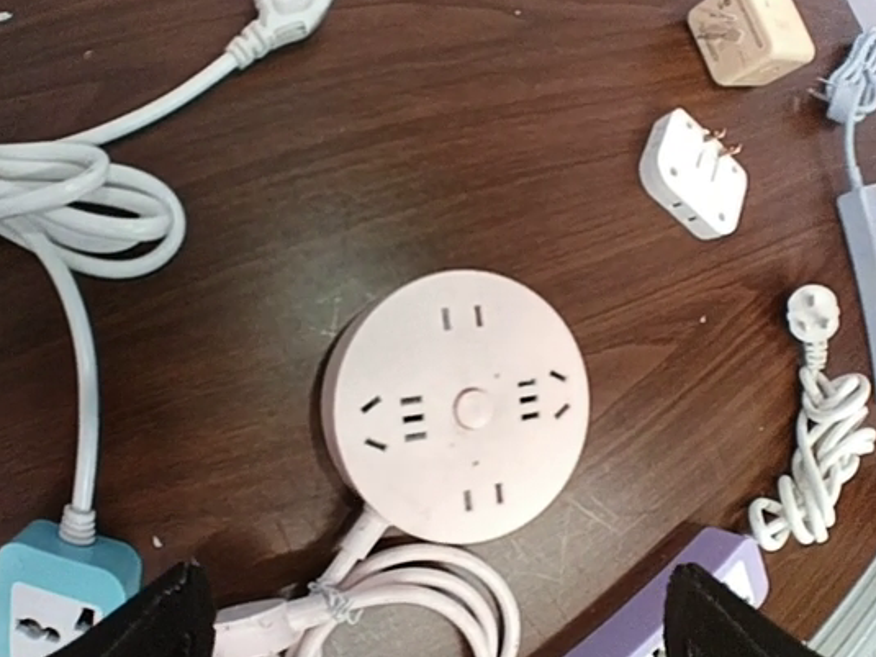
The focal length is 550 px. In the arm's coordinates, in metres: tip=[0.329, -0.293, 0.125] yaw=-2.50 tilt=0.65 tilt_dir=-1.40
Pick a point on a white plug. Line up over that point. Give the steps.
White plug: at (693, 176)
Going straight down, the gripper lands at: (338, 494)
Offset right in the picture: about 0.177 m
Offset up in the picture: about 0.151 m
Picture right, in the arm's axes = (cos(yaw), sin(yaw)) = (cos(-2.50), sin(-2.50)) = (-0.801, -0.598)
Picture up, in the arm's axes = (-sin(yaw), cos(yaw)) = (0.598, -0.801)
Move = offset right * picture right + offset up * picture up = 0.177 * (-0.801, -0.598) + 0.151 * (0.598, -0.801) = (-0.051, -0.227) m
New position = tip + move = (0.329, -0.293) + (-0.051, -0.227) = (0.278, -0.520) m
Length of the move = sqrt((-0.051)^2 + (-0.227)^2) = 0.233 m
Lined up before moving (within 0.02 m)? 0.233 >= 0.02, so no
